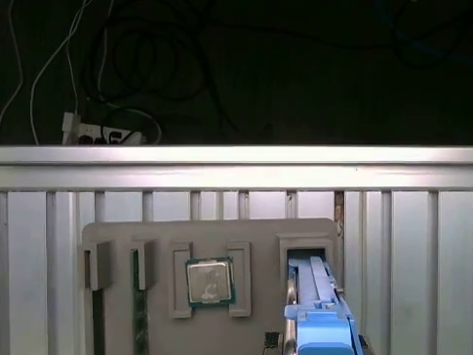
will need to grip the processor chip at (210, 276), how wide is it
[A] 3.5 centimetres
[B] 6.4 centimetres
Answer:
[A]
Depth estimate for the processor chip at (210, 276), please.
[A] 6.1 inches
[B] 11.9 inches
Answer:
[B]
